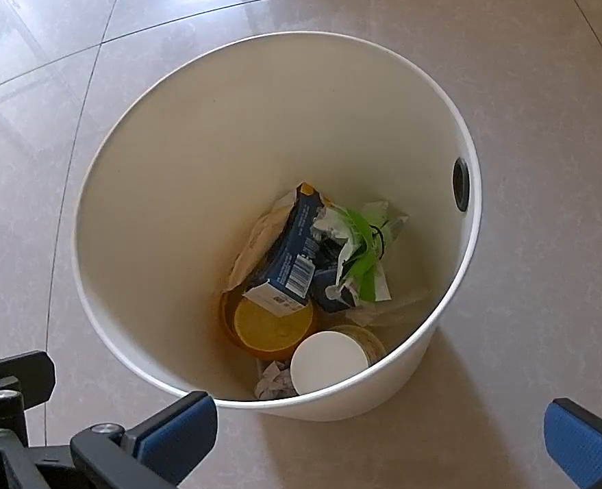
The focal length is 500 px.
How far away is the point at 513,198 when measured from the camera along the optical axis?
19.11 inches

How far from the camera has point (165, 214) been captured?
15.20 inches

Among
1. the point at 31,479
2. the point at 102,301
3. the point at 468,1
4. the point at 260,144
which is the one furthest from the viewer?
the point at 468,1

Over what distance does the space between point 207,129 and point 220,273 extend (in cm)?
13.6

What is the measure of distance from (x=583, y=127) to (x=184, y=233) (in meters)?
0.426

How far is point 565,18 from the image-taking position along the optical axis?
570mm

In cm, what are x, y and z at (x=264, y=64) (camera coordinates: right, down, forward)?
(-2.8, -12.8, 35.9)

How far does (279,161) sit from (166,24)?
0.373 m

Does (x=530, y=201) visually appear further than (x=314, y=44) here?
Yes

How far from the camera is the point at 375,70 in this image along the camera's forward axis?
339 mm

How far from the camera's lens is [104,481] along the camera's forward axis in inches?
2.87

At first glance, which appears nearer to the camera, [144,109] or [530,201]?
[144,109]

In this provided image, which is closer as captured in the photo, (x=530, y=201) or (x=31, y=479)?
(x=31, y=479)

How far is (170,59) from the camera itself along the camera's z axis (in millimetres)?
643

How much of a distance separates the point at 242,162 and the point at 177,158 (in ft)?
0.218

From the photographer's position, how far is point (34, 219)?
1.883 feet

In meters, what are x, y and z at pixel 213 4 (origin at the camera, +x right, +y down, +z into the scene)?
(-0.131, -0.337, 0.676)

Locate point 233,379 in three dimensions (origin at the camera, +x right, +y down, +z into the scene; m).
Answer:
(-0.060, 0.115, 0.439)

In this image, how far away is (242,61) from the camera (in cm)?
35.2

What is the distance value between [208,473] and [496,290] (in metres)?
0.309

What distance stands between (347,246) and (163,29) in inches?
18.21

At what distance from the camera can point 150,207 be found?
369mm

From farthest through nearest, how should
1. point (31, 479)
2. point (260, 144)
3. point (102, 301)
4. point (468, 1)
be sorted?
point (468, 1)
point (260, 144)
point (102, 301)
point (31, 479)
